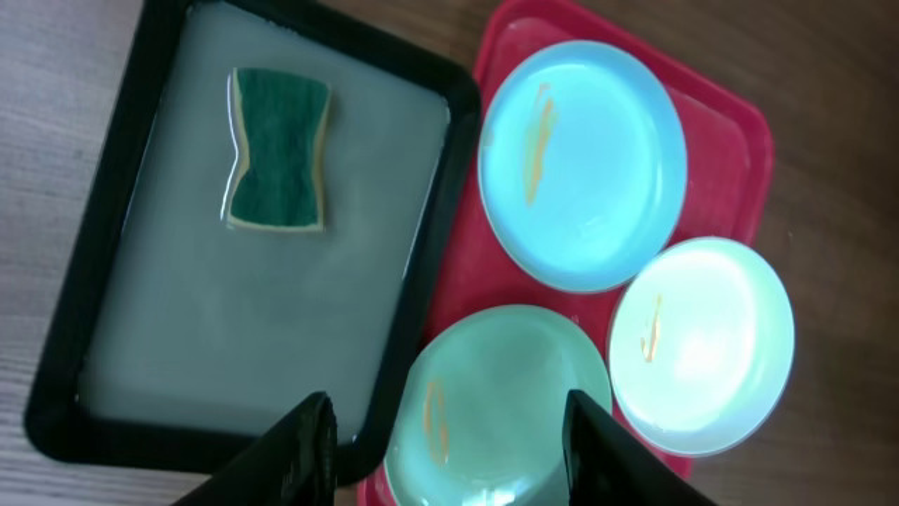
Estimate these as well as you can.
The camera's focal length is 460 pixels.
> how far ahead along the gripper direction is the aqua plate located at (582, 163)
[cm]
around 28.6 centimetres
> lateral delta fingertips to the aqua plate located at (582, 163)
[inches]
4.1 inches right
